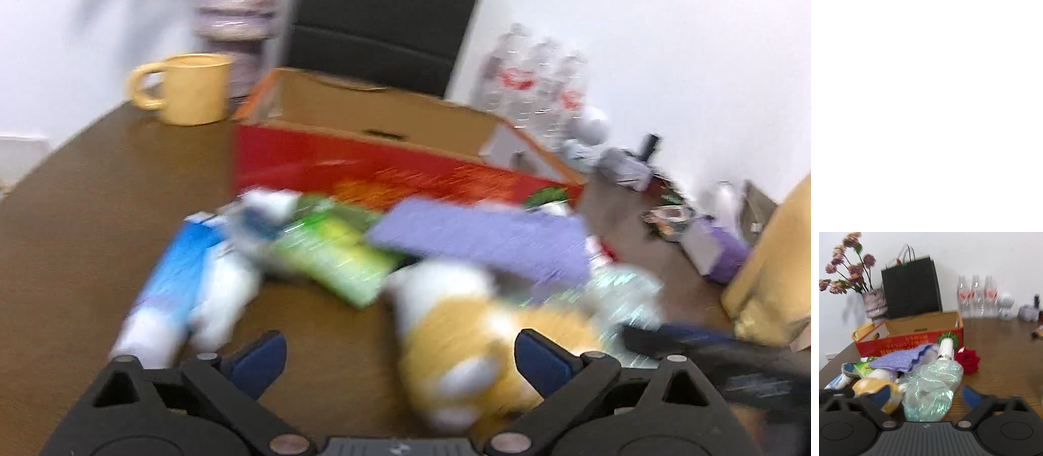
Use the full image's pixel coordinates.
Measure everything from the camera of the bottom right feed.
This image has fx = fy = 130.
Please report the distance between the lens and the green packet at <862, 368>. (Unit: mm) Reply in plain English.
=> The estimated depth of the green packet at <862, 368> from the camera is 278 mm.
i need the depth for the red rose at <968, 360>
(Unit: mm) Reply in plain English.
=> The depth of the red rose at <968, 360> is 245 mm.
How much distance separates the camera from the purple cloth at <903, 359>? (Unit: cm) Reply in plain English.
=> The purple cloth at <903, 359> appears at a camera distance of 22.3 cm.
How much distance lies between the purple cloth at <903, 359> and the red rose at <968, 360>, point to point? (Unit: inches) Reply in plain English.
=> The direct distance between the purple cloth at <903, 359> and the red rose at <968, 360> works out to 4.9 in.
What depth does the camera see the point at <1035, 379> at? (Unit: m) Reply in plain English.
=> The point at <1035, 379> is at a depth of 0.196 m.
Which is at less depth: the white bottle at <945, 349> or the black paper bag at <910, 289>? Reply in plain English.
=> Between the black paper bag at <910, 289> and the white bottle at <945, 349>, the nearer to the camera turns out to be the white bottle.
